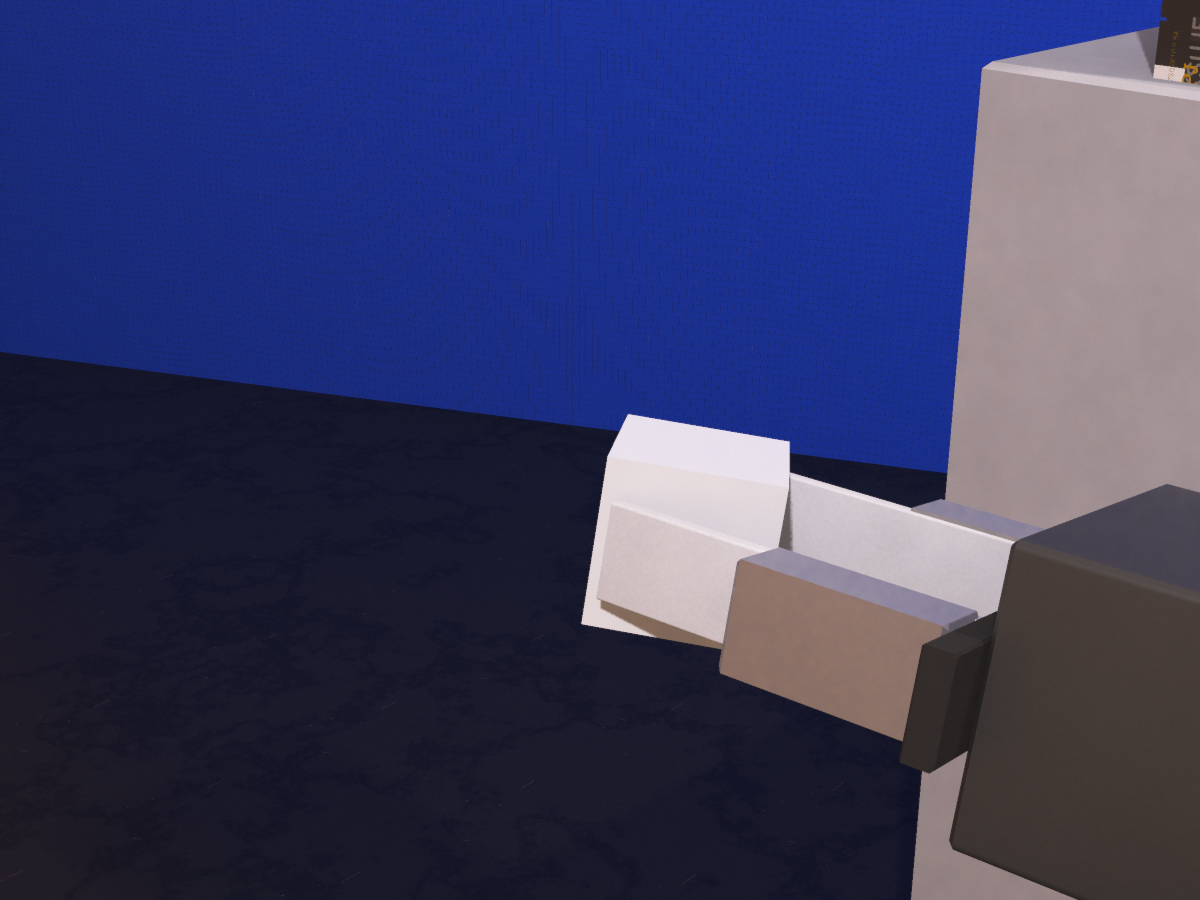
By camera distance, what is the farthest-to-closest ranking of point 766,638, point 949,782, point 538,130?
point 538,130 > point 949,782 > point 766,638

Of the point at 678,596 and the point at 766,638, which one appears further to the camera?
the point at 678,596

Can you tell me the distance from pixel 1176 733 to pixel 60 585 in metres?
2.479

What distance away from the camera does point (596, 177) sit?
3.007 meters

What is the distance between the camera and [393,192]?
3.141 m

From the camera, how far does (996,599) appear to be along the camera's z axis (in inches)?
13.81

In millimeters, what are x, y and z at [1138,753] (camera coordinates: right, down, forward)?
(82, 46, 269)

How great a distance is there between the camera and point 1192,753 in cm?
26.5

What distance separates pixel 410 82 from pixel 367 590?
3.176 ft

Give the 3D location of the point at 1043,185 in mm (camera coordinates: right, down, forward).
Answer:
(250, -149, 998)

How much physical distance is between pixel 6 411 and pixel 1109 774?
3.190 meters

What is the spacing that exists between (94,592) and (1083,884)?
242.6 cm

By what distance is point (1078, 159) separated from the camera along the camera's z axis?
97.8cm

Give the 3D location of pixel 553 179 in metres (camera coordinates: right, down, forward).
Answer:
(-0.080, -0.463, 3.034)

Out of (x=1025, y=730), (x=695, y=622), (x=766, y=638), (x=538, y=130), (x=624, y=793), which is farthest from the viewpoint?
(x=538, y=130)

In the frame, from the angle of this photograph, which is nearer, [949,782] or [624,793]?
[949,782]

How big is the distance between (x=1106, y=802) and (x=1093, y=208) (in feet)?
2.482

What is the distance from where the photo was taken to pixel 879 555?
0.364m

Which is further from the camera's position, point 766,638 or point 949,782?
point 949,782

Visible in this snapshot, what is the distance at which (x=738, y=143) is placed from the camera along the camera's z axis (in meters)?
2.906

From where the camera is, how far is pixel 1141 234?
96.3 centimetres

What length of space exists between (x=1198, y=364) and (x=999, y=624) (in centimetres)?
73.1

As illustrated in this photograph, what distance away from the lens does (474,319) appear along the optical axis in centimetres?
317.9
